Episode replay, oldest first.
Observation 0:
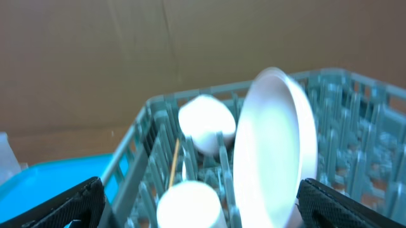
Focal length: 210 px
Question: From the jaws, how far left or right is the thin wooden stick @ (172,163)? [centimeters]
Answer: For the thin wooden stick @ (172,163): 6.0 centimetres to the left.

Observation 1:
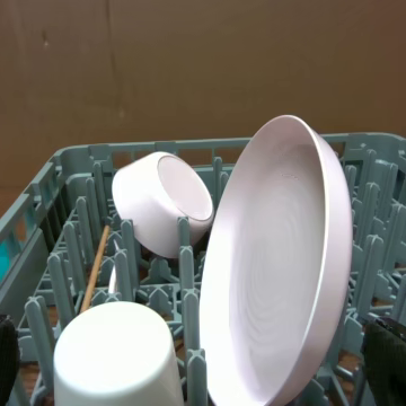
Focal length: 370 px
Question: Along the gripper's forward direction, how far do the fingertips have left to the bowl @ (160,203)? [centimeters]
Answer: 24.3 centimetres in the pointing direction.

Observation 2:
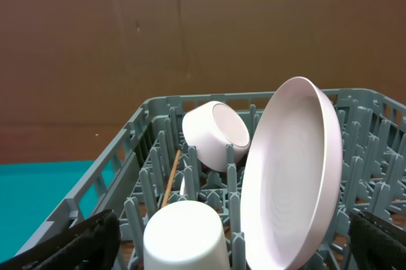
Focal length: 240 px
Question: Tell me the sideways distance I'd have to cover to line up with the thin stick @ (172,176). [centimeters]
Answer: Estimate: 10.1 centimetres to the left.

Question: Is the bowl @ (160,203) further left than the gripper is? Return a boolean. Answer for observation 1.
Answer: true

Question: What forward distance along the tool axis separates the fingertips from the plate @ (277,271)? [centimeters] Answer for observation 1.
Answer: I'd say 13.9 centimetres.

